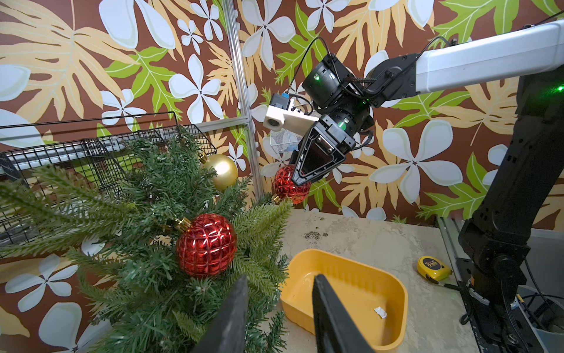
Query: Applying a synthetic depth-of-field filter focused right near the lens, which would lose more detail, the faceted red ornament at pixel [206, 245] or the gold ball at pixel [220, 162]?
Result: the gold ball
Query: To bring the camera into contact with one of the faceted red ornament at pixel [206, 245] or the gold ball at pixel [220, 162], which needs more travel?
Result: the gold ball
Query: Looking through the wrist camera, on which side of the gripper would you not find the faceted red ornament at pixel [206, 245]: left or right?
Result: right
